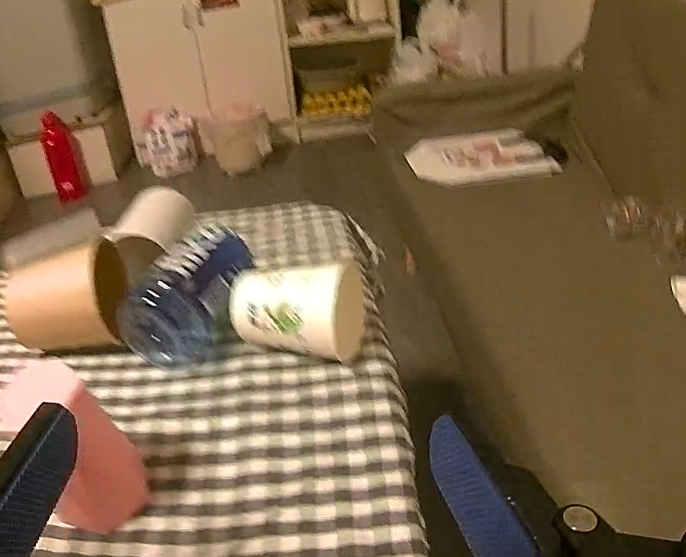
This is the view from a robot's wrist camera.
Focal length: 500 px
(1) How much farther from the camera is the spot at (81, 91) than the spot at (361, 338)?
A) 14.3 ft
B) 4.4 ft
C) 8.0 ft
D) 25.8 ft
Solution: B
(2) How much farther from the camera is the spot at (342, 46) than the spot at (316, 187)?
A) 0.6 ft
B) 1.0 ft
Solution: B
(3) How much farther from the camera is the spot at (369, 0) than the spot at (261, 556)?
A) 11.2 ft
B) 2.8 ft
C) 5.6 ft
Solution: C
(4) Looking at this photo, what's the depth of the spot at (643, 87)?
A) 4.8 ft
B) 2.9 ft
Solution: B
(5) how far is it the spot at (369, 0) to the spot at (316, 187)
A) 2.0 ft
B) 3.0 ft
Solution: B
